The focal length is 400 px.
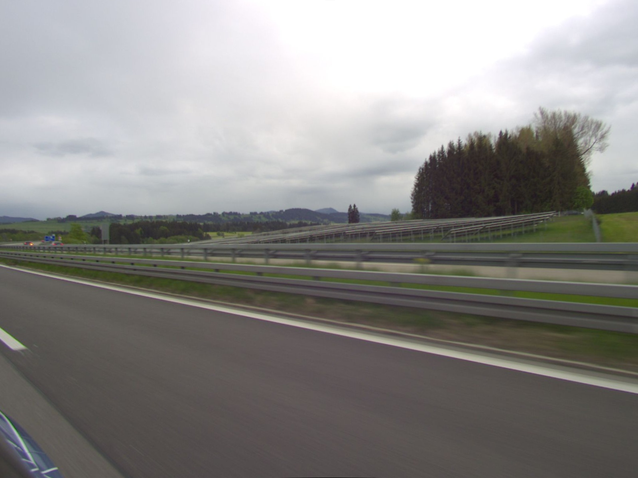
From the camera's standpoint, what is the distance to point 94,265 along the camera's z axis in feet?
58.2

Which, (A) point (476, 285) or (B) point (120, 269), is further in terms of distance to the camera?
(B) point (120, 269)

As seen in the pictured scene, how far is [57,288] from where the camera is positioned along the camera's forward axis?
1417 centimetres

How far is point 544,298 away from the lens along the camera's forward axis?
6242 millimetres

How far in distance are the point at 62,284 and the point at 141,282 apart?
4149mm

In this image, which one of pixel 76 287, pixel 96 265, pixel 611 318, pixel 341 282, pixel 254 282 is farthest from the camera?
pixel 96 265

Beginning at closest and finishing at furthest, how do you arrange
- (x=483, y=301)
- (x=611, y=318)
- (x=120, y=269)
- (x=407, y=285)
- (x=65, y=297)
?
(x=611, y=318) → (x=483, y=301) → (x=407, y=285) → (x=65, y=297) → (x=120, y=269)

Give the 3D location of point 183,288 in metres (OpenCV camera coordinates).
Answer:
(-3.87, 1.37, 11.53)

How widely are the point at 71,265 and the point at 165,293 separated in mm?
11128

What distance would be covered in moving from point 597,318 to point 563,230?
184 ft

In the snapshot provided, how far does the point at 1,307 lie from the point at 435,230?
58933 mm

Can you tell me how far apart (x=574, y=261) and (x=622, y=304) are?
1.93 metres

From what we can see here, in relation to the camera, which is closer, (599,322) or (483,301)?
(599,322)

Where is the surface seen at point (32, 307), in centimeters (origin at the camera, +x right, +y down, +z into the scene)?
(-689, 160, 986)

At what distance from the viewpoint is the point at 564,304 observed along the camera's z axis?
5077mm

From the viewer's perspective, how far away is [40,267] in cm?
2392

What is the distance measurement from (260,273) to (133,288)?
6.05 meters

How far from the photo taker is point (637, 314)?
4.58m

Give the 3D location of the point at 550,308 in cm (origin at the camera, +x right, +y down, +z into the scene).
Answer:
(310, 90, 522)

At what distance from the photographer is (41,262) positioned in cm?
2460

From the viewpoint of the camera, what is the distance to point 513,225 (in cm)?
5523

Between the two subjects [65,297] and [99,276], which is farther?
[99,276]

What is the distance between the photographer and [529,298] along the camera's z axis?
6.24 meters
